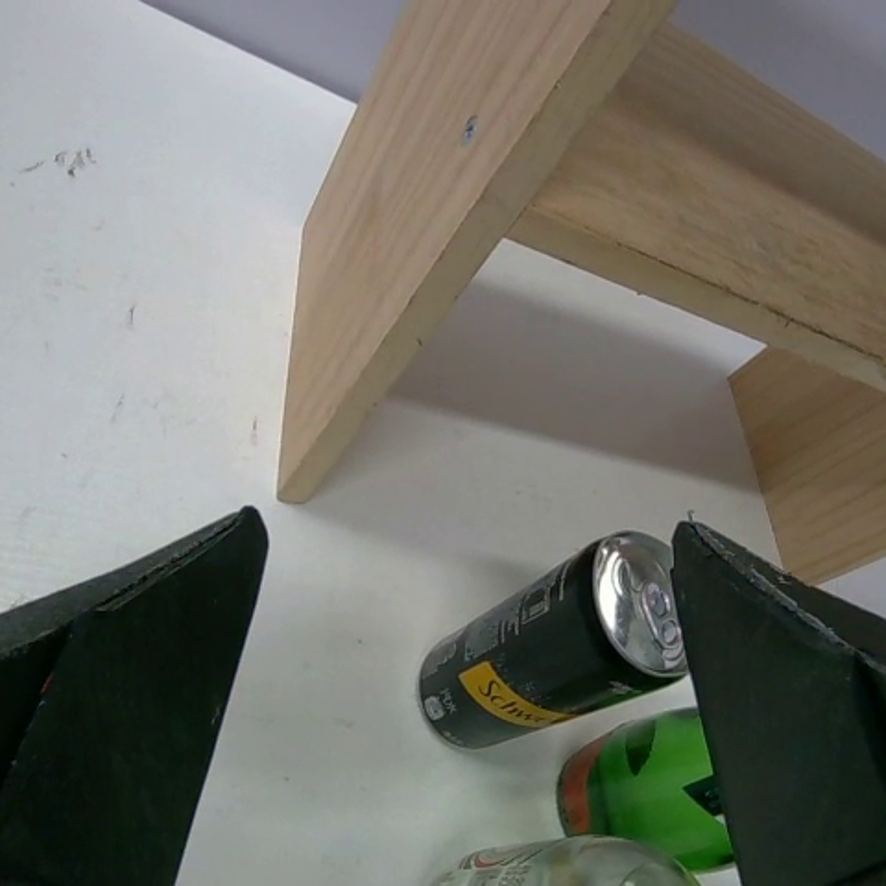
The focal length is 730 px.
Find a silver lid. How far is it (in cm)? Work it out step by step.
Location: (634, 562)
Opposite edges: (627, 531), (645, 672)
Apparent size = sqrt((645 - 627)^2 + (672 - 531)^2) = 142 px
True size ≈ 5.1 cm
Distance = focal length * true size / apparent size = 730 * 5.1 / 142 = 26.2 cm
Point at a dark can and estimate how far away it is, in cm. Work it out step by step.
Location: (589, 637)
Opposite edges: (531, 584), (576, 715)
Apparent size = sqrt((576 - 531)^2 + (715 - 584)^2) = 139 px
True size ≈ 5.2 cm
Distance = focal length * true size / apparent size = 730 * 5.2 / 139 = 27.3 cm
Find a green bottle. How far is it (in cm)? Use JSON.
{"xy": [641, 783], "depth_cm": 31.5}
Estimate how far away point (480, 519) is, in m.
0.420
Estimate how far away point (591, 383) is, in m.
0.532
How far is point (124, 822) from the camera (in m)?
0.096
